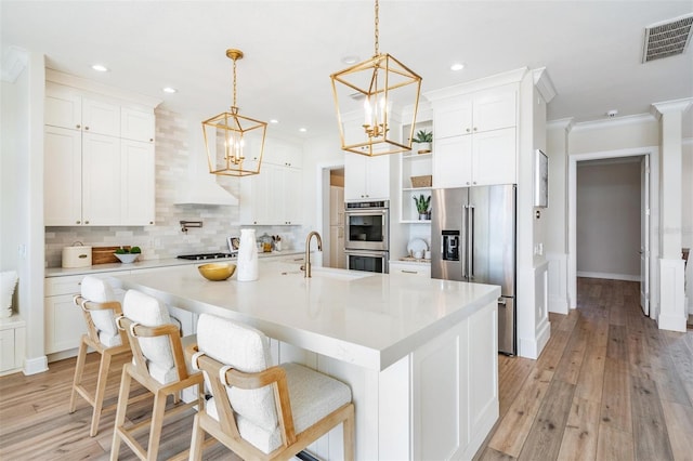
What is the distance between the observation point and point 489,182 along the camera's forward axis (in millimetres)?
3686

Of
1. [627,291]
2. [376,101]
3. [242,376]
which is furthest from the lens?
[627,291]

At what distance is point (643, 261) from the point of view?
525cm

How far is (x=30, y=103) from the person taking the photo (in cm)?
310

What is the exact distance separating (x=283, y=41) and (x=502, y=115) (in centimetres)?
223

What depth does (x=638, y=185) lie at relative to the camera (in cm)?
808

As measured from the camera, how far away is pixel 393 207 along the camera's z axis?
464 cm

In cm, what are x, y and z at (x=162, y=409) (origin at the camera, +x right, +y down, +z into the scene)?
(-87, 85, 171)

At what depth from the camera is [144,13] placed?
8.20 feet

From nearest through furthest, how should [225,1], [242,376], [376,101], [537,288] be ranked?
1. [242,376]
2. [376,101]
3. [225,1]
4. [537,288]

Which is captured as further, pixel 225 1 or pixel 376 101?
pixel 225 1

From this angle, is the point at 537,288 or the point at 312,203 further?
the point at 312,203

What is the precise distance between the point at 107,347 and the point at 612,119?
6.20 metres

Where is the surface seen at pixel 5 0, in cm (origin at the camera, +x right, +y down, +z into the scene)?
(-224, -152, 238)

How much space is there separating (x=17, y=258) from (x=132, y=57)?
84.7 inches

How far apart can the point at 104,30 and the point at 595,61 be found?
13.4 feet

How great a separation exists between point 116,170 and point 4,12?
164 cm

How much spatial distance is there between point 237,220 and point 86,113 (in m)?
2.27

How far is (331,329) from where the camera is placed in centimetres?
138

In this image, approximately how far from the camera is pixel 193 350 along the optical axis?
1.40m

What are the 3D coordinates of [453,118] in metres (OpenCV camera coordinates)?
(1.16, -1.22, 3.94)

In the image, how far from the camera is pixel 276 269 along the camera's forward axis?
3068 millimetres

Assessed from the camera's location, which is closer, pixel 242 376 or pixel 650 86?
pixel 242 376
